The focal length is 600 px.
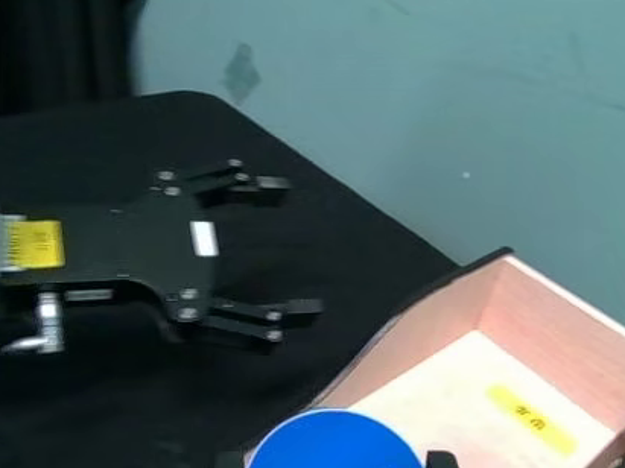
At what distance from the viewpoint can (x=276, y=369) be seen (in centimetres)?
41.2

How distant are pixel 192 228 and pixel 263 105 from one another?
45.4 centimetres

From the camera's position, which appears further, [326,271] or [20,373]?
[326,271]

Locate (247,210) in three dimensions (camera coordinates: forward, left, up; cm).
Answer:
(57.6, 6.2, 2.2)

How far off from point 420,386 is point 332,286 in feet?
0.67

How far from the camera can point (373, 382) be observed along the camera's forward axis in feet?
0.95

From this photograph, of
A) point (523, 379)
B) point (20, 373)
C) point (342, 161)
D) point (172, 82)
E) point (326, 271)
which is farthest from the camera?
point (172, 82)

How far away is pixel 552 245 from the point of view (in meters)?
0.48

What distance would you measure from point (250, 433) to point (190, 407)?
0.04m

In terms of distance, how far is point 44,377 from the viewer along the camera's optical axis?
37.8 centimetres

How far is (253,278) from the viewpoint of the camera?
0.49 meters

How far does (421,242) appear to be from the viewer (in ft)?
1.89

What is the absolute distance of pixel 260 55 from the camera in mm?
701

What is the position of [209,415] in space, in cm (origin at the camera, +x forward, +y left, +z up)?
(37.0, 6.5, -11.5)

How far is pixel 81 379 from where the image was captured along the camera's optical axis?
14.98 inches

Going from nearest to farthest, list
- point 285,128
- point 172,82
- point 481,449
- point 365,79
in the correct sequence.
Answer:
point 481,449 < point 365,79 < point 285,128 < point 172,82

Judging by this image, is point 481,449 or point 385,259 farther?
point 385,259

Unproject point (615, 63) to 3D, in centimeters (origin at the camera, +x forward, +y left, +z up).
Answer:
(41.0, -20.3, 11.4)

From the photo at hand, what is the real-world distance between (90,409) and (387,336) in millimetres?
202

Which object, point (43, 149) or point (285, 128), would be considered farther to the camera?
point (285, 128)

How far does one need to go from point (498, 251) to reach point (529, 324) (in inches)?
1.69

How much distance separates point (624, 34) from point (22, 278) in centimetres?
38.9

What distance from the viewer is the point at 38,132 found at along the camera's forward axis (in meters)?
0.65
